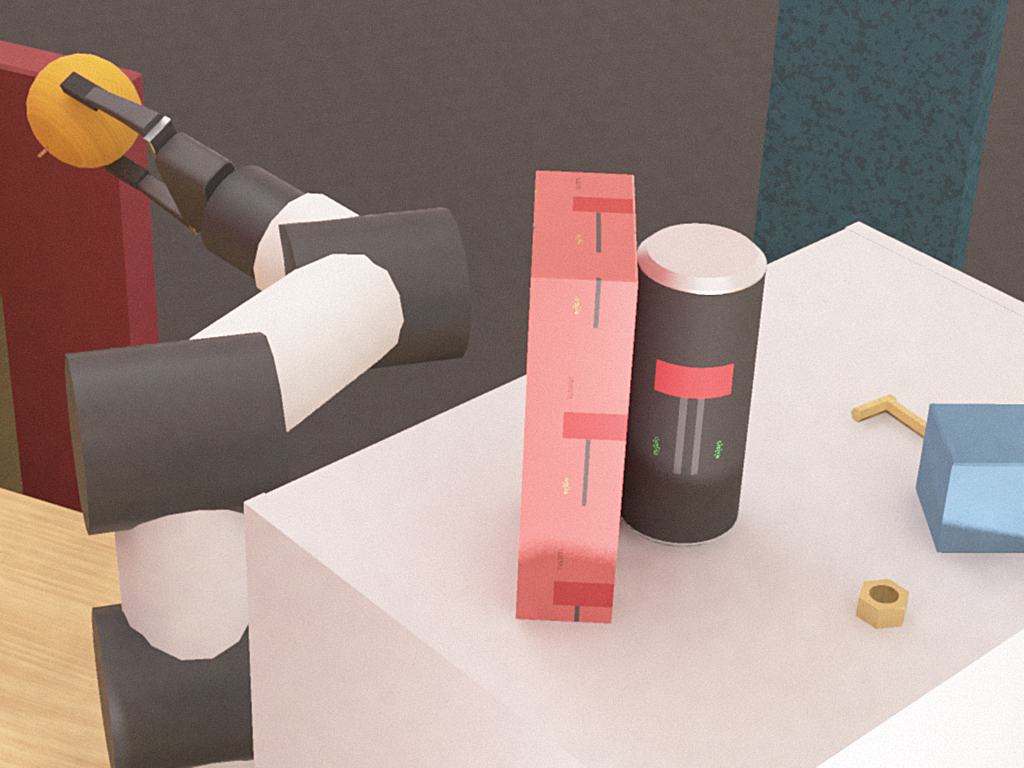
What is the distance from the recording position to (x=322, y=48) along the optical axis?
394.0cm

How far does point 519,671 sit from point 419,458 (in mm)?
153

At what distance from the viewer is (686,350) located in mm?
869

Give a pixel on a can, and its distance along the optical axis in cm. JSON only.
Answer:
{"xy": [691, 382], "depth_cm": 87.7}

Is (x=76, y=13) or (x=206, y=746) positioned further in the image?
(x=76, y=13)

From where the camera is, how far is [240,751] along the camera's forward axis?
48.86 inches

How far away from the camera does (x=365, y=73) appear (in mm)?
3856

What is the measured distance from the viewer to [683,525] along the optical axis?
91.6 centimetres

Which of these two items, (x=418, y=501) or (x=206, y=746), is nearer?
(x=418, y=501)

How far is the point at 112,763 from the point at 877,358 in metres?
0.506

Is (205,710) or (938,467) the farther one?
(205,710)

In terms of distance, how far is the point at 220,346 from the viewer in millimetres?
1196

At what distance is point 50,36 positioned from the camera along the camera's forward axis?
394.2 cm

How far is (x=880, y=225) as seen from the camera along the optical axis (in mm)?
2678

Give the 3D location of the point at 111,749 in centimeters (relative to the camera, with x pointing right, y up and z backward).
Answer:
(-23.0, -21.0, -123.5)

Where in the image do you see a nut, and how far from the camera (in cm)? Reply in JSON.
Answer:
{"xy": [882, 603], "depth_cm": 88.3}

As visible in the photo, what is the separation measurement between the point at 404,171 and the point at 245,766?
2.344 metres

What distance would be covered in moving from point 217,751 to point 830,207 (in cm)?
162.4

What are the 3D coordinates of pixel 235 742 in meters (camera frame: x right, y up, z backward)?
(-0.159, -0.206, -1.233)
